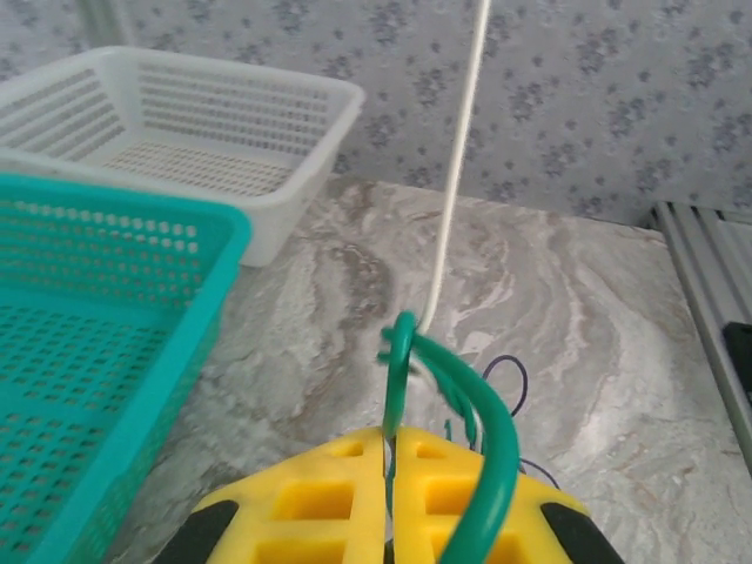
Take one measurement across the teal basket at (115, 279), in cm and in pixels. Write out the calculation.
Physical size ≈ 21.8 cm
Edges: (125, 192), (125, 514)
Size in the image = 514 - 192 = 322 px
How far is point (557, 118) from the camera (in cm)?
54.9
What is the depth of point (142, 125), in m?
0.60
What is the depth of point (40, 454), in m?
0.30
